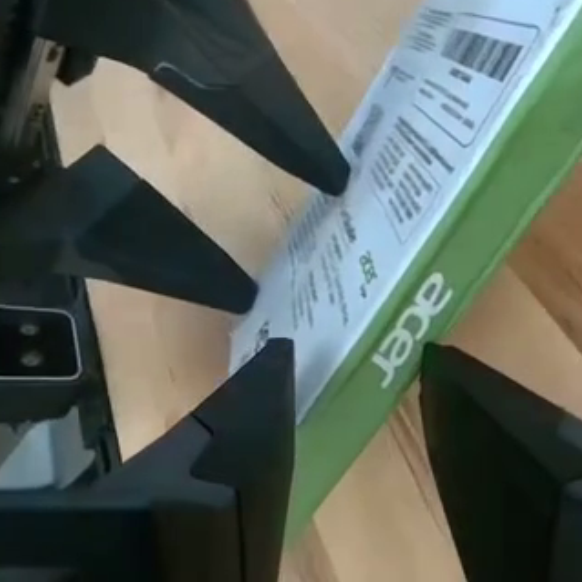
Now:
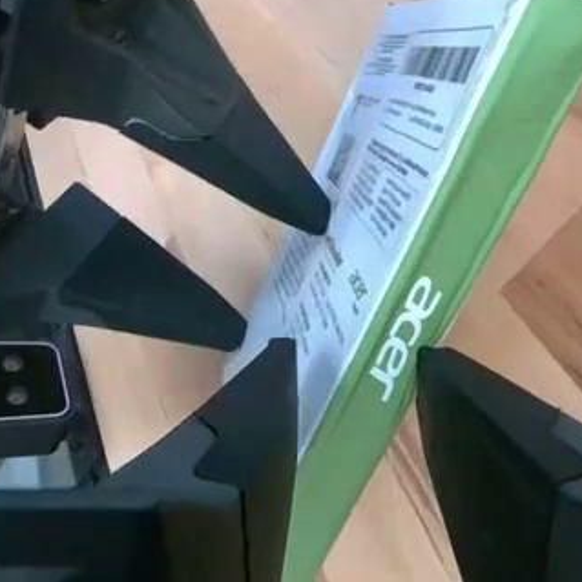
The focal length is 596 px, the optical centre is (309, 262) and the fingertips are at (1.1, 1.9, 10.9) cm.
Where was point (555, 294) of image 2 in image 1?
[549, 249]
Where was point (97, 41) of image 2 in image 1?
out of view
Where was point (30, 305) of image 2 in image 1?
[46, 257]
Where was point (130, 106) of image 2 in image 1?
[161, 50]
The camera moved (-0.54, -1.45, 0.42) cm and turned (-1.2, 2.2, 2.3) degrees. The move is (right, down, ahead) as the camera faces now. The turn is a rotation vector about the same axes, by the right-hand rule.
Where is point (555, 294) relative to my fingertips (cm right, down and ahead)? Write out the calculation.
Same point in image 1: (549, 249)
Lens distortion: small
With the camera's turn undone = (549, 249) rotated by (1.2, -2.2, -2.3) degrees = (522, 228)
Parallax in y = 228 - 294 = -66 px
Pixels from centre = 228 - 262 = -34 px
Depth = (focal length * move down - pixels from centre * move ahead) / parallax = (596 * (-1.45) - (-34) * 0.42) / (-66) = (-864.2 - (-14.28)) / (-66) = -849.92 / (-66) = 12.9 cm
Right of the camera = (x - centre x) * depth / focal length = (555 - 309) * 12.9 / 596 = 5.3 cm
Down from the camera = (y - centre y) * depth / focal length = (294 - 262) * 12.9 / 596 = 0.7 cm
From the fingertips = (right, down, depth) - fingertips = (5.3, 0.7, 12.9) - (1.1, 1.9, 10.9) = (4.2, -1.2, 2.0) cm
Would closing now pinch that exact spot? no
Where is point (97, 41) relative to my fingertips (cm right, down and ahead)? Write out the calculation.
Same point in image 1: out of view, so can't triangulate
Depth ~ 11.5 cm
Right of the camera = (x - centre x) * depth / focal length = (97 - 309) * 11.5 / 596 = -4.1 cm
Down from the camera = (y - centre y) * depth / focal length = (41 - 262) * 11.5 / 596 = -4.3 cm
From the fingertips = (right, down, depth) - fingertips = (-4.1, -4.3, 11.5) - (1.1, 1.9, 10.9) = (-5.2, -6.2, 0.6) cm
Would closing now pinch that exact spot? no
